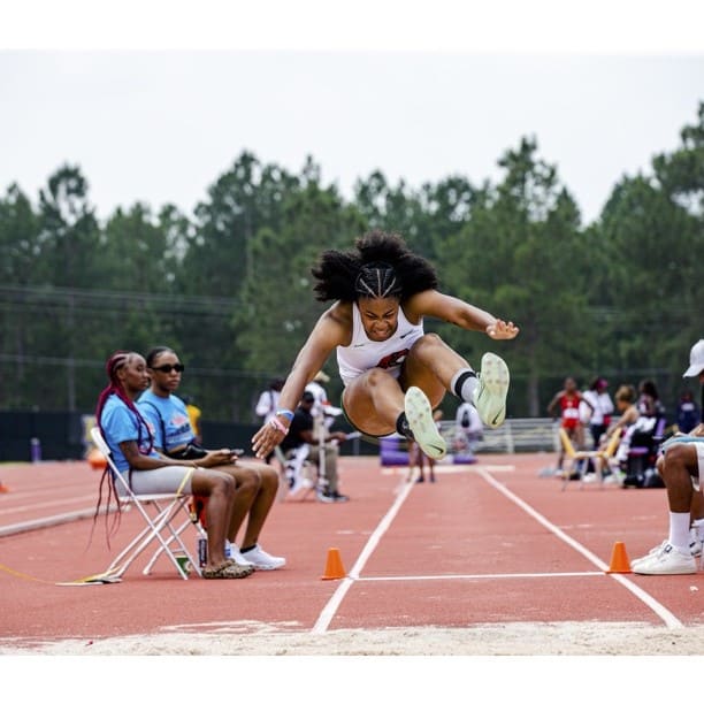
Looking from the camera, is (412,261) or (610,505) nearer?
(412,261)

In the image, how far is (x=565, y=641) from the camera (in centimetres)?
622

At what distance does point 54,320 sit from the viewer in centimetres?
6150

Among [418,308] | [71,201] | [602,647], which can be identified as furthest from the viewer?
[71,201]

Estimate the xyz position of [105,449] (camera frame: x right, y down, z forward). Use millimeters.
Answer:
(-1577, 621, 9375)

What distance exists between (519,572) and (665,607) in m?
2.09

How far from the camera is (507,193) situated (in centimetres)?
5234

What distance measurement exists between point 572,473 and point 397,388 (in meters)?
15.3

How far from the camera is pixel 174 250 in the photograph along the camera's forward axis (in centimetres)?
7394

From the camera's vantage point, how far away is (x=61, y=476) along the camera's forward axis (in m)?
30.0

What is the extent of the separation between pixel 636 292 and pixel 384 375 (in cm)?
4539

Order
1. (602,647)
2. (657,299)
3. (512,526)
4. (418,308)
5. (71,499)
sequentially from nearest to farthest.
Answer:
(602,647) < (418,308) < (512,526) < (71,499) < (657,299)

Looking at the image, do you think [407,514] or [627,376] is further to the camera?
[627,376]

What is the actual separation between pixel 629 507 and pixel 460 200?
5779 centimetres

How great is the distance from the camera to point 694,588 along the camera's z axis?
7.99 metres

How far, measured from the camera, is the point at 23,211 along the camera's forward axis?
6334 centimetres

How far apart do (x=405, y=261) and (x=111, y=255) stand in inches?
2416

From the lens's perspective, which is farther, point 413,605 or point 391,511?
point 391,511

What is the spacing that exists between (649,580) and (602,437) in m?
14.0

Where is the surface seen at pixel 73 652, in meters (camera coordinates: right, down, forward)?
(-1.19, 1.29, 6.27)

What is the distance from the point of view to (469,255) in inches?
2083

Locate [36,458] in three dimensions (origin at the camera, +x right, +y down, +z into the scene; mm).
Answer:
(-8681, 2925, 40312)

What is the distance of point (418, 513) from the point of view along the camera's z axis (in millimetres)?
16125
